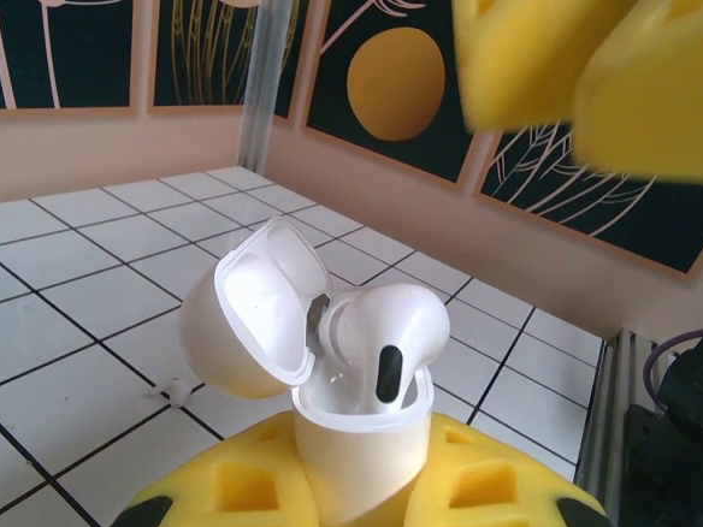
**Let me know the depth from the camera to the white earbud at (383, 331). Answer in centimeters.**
7.9 centimeters.

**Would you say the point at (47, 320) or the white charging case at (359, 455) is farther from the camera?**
The point at (47, 320).

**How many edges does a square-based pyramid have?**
Eight edges

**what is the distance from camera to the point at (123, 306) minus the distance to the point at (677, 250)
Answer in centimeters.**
-19.1 centimeters.

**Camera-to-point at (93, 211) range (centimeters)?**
62.4 centimeters.

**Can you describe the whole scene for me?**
An open white charging case with an earbud in it sits between the gripper's fingers, above a white surface marked with a grid of dark lines. Behind it are pale walls with dark green panels showing plant-like line drawings and golden shapes. Part of a black object with a cable is visible at the right edge.

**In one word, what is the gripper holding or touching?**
Case

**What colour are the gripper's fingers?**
The gripper's fingers are yellow.

